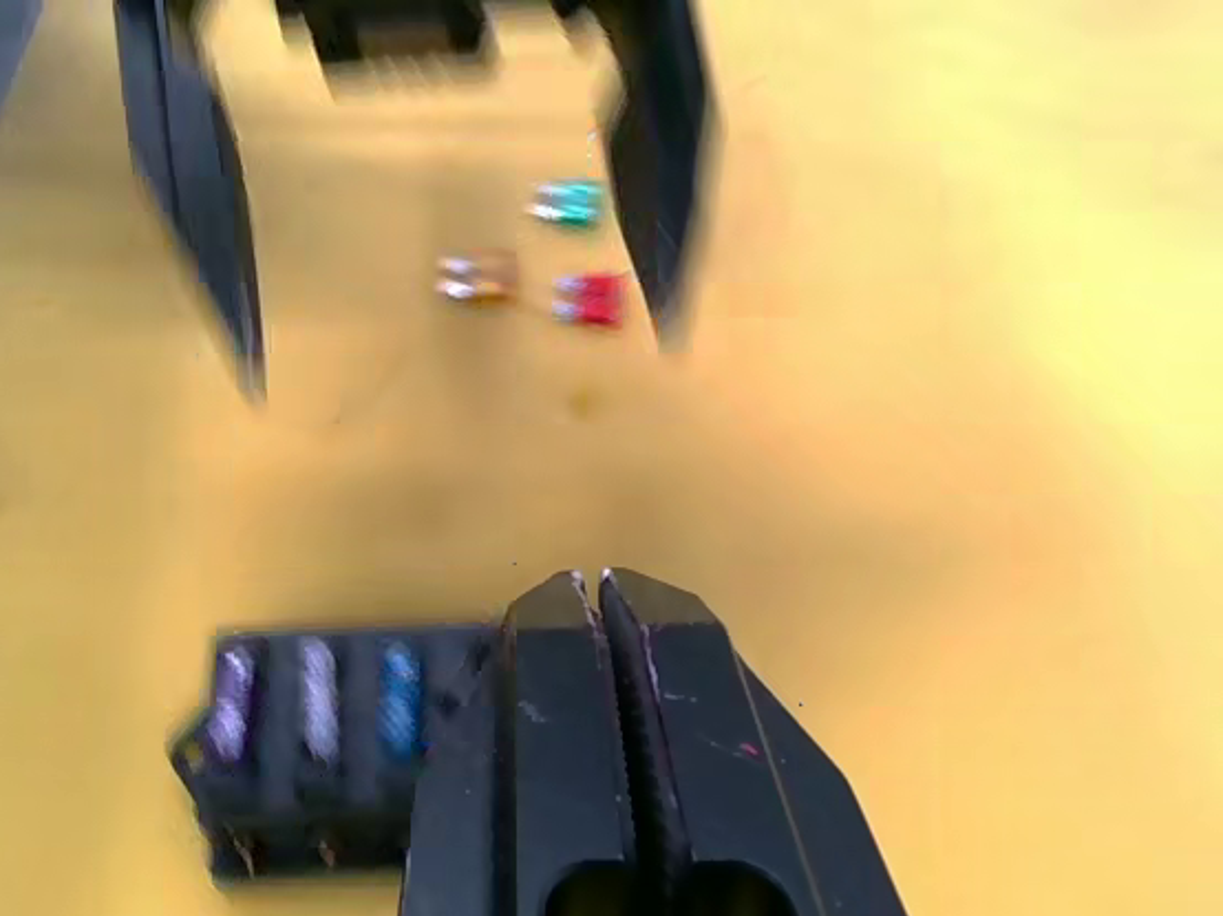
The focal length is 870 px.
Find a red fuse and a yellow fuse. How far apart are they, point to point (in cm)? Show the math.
Red fuse: pixel (586, 301), depth ~ 24.2 cm
Yellow fuse: pixel (473, 279), depth ~ 24.7 cm
Offset across the image ~ 3.3 cm
Depth offset = 24.7 - 24.2 = 0.5 cm
Distance = sqrt(offset across the image**2 + depth offset**2) = sqrt(3.3**2 + 0.5**2) = 3.3 cm
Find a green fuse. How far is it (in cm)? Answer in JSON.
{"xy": [568, 206], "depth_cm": 25.9}
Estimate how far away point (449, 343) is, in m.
0.236
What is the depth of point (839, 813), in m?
0.064
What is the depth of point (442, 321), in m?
0.239
